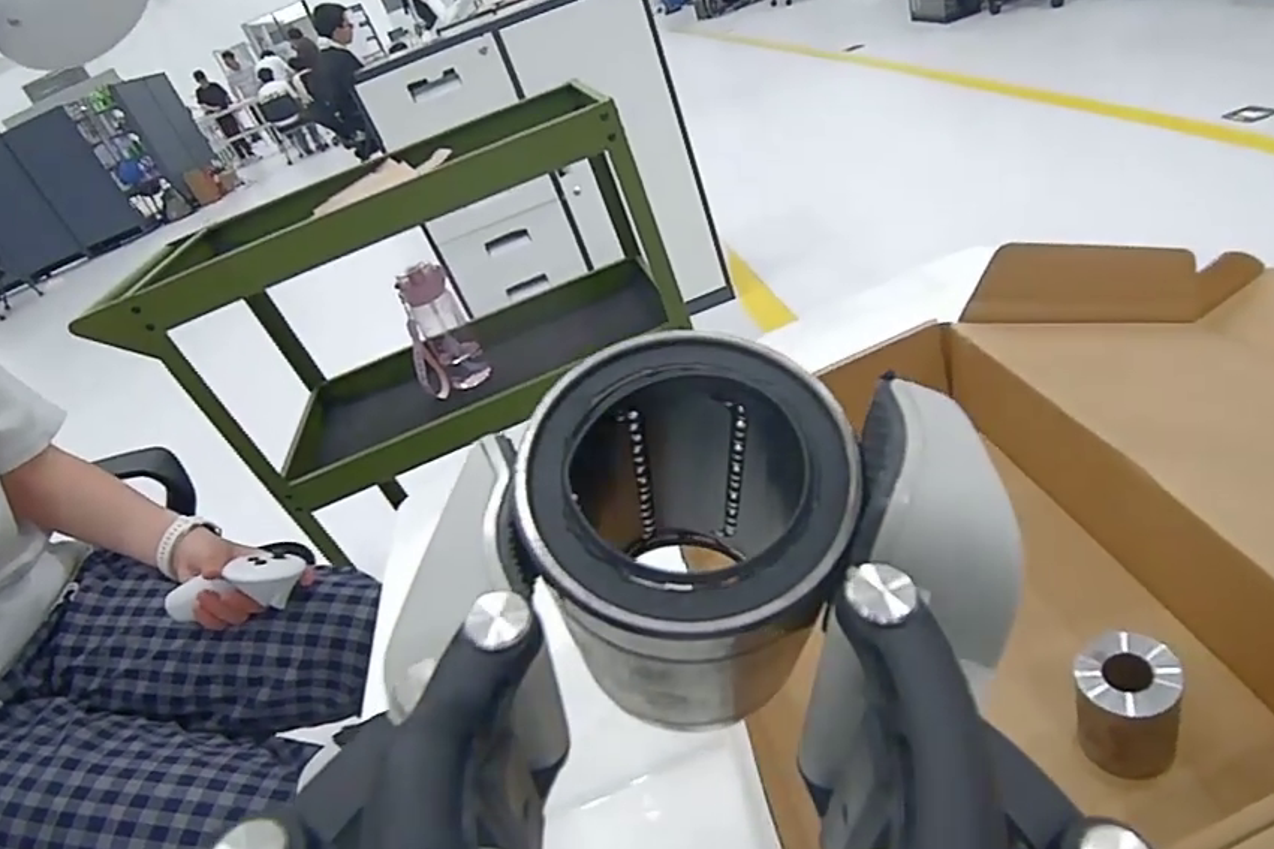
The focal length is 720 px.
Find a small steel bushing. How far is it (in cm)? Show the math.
Position in the image: (1129, 701)
Edge pixels: (1075, 704), (1181, 704)
Span in pixels = 1181 - 1075 = 106 px
True span ≈ 3.7 cm
Depth = focal length · true span / span in pixels = 720 · 3.7 / 106 = 25.1 cm
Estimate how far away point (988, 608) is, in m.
0.10
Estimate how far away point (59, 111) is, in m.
4.38
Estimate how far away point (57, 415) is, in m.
0.72
